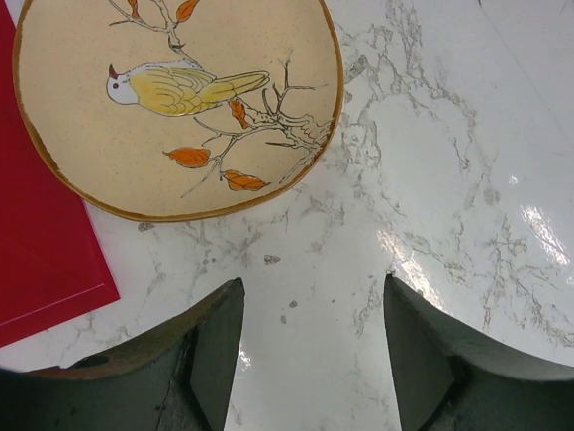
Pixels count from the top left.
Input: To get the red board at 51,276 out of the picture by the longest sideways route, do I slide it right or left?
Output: Right
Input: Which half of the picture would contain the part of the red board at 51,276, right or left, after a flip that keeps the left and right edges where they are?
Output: Left
